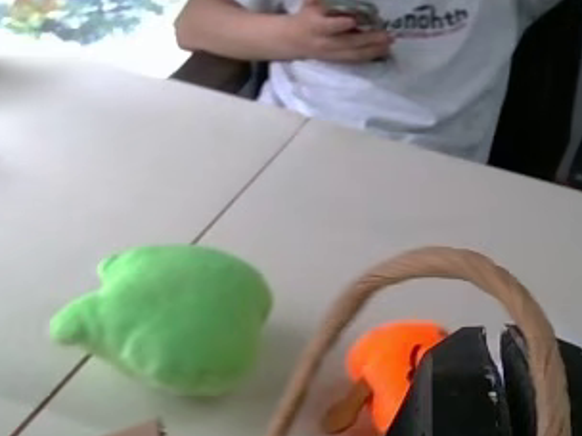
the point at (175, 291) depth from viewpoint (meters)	0.340
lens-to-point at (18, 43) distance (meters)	0.761
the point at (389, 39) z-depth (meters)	1.020
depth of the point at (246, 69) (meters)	1.171
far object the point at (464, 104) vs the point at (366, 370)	point at (464, 104)
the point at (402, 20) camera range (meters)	1.035
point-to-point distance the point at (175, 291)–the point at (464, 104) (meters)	0.785
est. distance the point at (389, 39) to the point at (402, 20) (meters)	0.038
